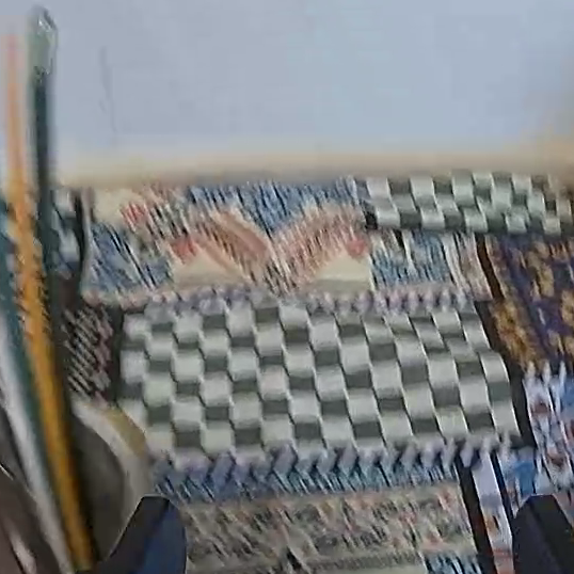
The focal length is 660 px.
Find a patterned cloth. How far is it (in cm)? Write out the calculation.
Pixel: (256, 236)
Opposite edges: (89, 241), (468, 241)
Size in pixels = 468 - 89 = 379 px
True size ≈ 24.0 cm
Depth = focal length × true size / size in pixels = 660 × 24.0 / 379 = 41.8 cm
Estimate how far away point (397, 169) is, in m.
0.415
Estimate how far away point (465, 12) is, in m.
0.348
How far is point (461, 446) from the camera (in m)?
0.322
